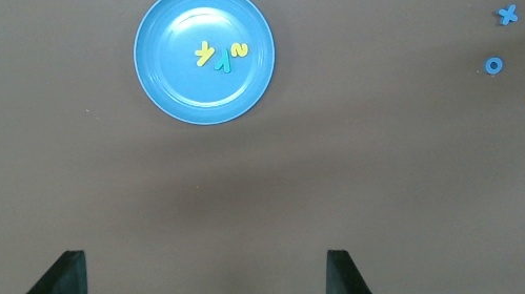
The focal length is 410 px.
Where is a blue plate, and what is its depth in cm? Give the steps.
Pixel: (203, 42)
Edge pixels: (134, 54), (274, 54)
Size in pixels = 274 - 134 = 140 px
True size ~ 19.8 cm
Distance = focal length * true size / size in pixels = 410 * 19.8 / 140 = 58.0 cm
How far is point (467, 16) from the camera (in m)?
0.591
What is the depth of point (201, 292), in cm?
66.7
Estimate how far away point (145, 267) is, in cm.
65.9
